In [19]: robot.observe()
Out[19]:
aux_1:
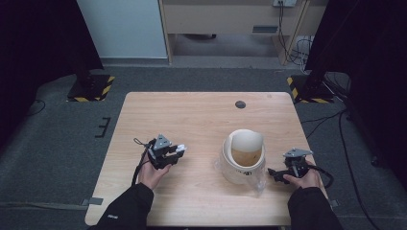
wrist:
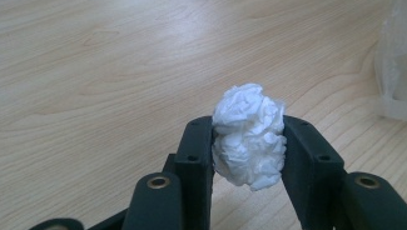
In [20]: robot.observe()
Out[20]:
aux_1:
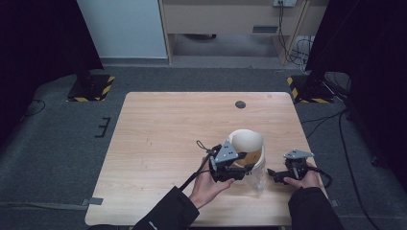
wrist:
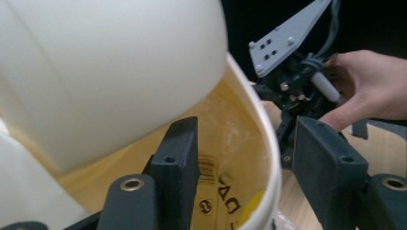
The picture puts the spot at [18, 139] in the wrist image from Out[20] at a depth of 6.8 centimeters.
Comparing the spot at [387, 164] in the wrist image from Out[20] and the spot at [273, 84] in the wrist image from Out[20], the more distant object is the spot at [387, 164] in the wrist image from Out[20].
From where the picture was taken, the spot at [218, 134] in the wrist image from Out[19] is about 10.1 centimeters away.
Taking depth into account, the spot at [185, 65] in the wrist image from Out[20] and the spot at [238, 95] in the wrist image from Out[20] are 6.8 centimeters apart.
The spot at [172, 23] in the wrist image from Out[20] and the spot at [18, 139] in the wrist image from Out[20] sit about 4.8 centimeters from each other.
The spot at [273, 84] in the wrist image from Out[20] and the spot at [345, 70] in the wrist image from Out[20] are 6.7 centimeters apart.
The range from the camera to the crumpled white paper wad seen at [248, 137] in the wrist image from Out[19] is 9.5 centimeters.
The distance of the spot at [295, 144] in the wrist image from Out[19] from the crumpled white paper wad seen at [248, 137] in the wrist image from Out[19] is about 1.6 centimeters.
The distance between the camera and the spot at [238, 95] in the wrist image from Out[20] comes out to 14.3 centimeters.
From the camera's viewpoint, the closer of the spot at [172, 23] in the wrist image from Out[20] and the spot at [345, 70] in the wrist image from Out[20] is the spot at [172, 23] in the wrist image from Out[20].
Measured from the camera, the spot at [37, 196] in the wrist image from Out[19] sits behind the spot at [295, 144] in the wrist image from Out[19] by 6.9 centimeters.
